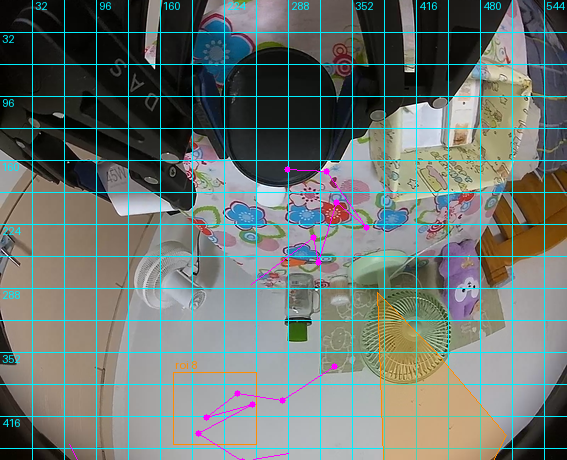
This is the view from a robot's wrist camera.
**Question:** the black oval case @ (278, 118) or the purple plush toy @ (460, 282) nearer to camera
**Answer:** the black oval case

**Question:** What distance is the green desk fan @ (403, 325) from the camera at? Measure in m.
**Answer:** 0.332 meters

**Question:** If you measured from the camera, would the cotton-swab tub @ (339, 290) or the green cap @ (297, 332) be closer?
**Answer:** the green cap

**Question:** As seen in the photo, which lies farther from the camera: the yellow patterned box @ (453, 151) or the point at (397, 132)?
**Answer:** the yellow patterned box @ (453, 151)

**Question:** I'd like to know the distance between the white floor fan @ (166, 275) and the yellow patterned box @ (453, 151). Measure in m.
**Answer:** 0.881 meters

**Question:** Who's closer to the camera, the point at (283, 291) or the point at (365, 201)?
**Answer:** the point at (365, 201)

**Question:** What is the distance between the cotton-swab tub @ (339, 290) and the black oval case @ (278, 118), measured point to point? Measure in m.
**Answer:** 0.572 meters

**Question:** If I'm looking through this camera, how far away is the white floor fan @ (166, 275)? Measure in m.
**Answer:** 0.703 meters

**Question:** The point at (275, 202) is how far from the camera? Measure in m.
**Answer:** 0.355 meters

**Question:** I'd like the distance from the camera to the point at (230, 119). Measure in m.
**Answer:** 0.096 meters

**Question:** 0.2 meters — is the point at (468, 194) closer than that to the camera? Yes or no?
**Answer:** no

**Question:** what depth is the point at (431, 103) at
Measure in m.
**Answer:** 0.061 meters

